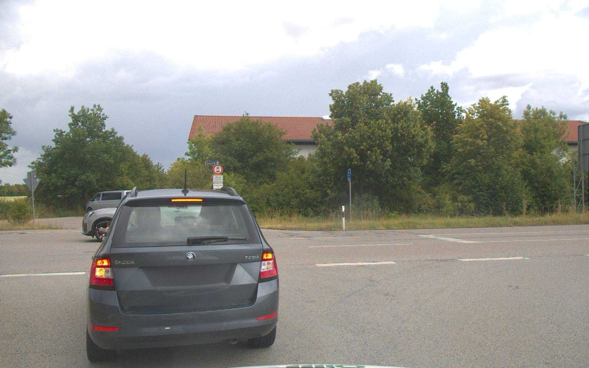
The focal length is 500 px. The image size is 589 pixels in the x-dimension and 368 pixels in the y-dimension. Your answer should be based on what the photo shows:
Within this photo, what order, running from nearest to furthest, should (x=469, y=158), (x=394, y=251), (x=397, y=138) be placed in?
1. (x=394, y=251)
2. (x=397, y=138)
3. (x=469, y=158)

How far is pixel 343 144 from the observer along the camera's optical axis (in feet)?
96.6

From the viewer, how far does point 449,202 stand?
30434mm

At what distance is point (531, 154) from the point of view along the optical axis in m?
37.1

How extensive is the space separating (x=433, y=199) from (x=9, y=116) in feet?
89.3

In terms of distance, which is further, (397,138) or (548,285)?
(397,138)

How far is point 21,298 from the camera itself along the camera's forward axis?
6.90 meters

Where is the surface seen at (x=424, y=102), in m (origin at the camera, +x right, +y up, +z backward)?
(9.69, 5.80, -38.40)

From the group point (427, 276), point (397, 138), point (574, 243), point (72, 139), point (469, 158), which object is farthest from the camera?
point (72, 139)

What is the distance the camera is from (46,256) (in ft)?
40.3

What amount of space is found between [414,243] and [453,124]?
85.6ft

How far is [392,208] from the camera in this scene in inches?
1328

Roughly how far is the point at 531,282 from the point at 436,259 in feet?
8.84

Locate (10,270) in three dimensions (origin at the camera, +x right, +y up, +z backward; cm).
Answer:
(-561, -167, -964)

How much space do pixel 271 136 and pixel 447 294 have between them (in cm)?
2904

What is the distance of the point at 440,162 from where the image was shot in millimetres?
38729

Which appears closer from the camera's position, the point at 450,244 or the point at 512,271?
the point at 512,271

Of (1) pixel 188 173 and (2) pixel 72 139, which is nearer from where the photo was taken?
(1) pixel 188 173

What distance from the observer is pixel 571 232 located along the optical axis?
57.8 ft

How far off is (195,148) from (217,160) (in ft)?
19.5

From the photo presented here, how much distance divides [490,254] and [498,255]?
0.53 feet

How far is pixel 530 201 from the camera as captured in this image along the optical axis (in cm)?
3096

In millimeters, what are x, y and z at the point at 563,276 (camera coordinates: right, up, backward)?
(4367, -1501, -8199)
